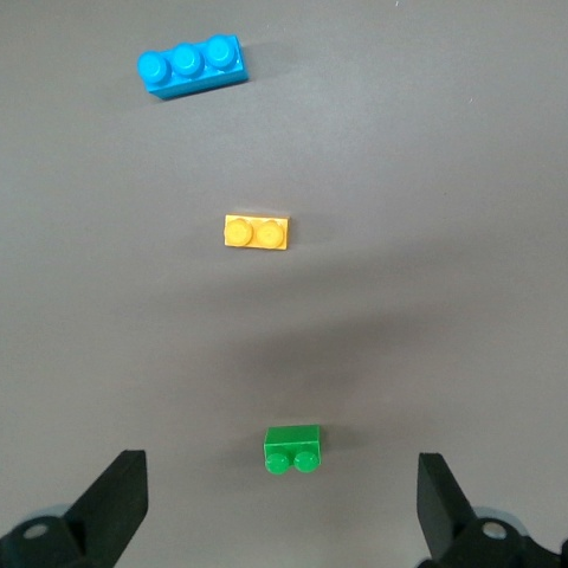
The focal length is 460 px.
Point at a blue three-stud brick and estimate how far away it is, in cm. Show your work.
Position in the image: (193, 68)
Edges: (142, 78), (241, 56)
Span in the image = √((241 - 142)² + (78 - 56)²) = 101 px
Real span ≈ 9.2 cm
Depth = focal length × real span / span in the image = 460 × 9.2 / 101 = 41.9 cm
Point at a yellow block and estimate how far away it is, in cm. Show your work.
Position in the image: (245, 231)
Edges: (224, 230), (288, 234)
Span in the image = √((288 - 224)² + (234 - 230)²) = 64 px
Real span ≈ 6.3 cm
Depth = focal length × real span / span in the image = 460 × 6.3 / 64 = 45.3 cm
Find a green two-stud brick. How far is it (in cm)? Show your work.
Position in the image: (290, 446)
Edges: (264, 450), (319, 448)
Span in the image = √((319 - 264)² + (450 - 448)²) = 55 px
Real span ≈ 6.2 cm
Depth = focal length × real span / span in the image = 460 × 6.2 / 55 = 51.9 cm
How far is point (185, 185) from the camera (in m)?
0.485
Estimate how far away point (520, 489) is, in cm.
57.5
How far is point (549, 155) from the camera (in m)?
0.479
